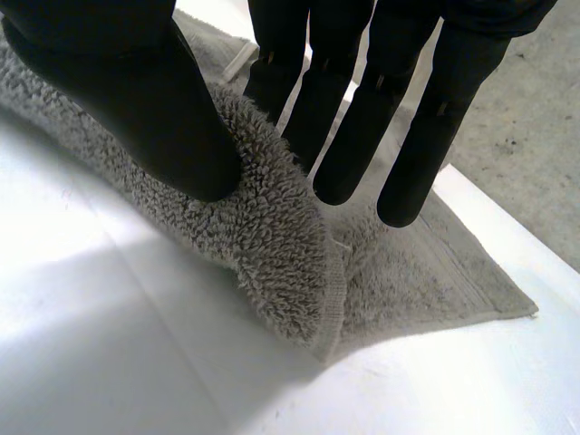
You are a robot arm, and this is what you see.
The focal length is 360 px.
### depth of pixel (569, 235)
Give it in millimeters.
497 millimeters.

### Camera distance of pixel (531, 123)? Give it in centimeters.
About 49.6 centimeters.

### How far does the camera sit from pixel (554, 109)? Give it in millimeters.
Roughly 477 millimeters.

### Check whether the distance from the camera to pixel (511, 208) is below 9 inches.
no

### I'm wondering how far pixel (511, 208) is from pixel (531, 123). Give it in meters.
Roughly 0.125 meters in a straight line.

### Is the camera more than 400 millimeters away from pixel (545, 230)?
yes

